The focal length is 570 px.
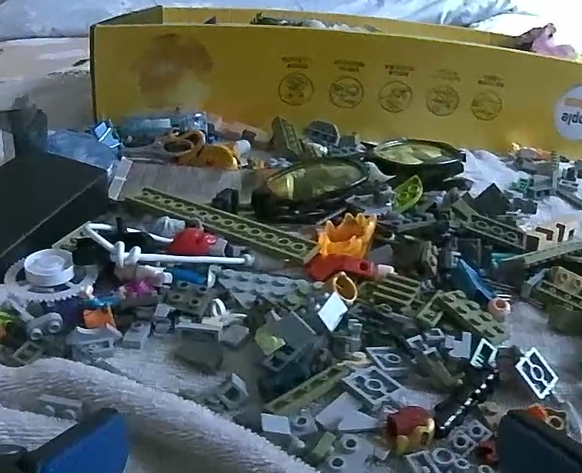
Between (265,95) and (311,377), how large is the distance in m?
0.302

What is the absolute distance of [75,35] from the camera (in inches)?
54.64

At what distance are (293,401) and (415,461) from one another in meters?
0.045

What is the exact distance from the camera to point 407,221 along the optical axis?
0.290 metres

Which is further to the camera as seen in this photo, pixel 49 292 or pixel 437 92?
pixel 437 92

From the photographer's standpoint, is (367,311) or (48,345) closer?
(48,345)

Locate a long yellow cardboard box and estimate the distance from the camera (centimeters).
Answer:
(366,86), 44.9 centimeters

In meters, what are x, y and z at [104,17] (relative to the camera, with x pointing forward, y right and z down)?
(1.406, -0.500, -0.591)

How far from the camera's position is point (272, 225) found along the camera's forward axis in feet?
0.967

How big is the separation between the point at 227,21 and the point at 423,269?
570mm

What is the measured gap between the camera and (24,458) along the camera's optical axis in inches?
3.75

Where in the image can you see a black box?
(11, 214)

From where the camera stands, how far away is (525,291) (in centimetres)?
25.1

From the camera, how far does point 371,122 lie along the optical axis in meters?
0.464

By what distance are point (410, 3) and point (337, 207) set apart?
128.8 cm

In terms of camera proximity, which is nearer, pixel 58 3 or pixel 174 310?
pixel 174 310

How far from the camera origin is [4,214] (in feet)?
0.832

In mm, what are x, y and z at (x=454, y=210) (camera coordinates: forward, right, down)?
(310, 91, -15)

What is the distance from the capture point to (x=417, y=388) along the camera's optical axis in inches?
7.65
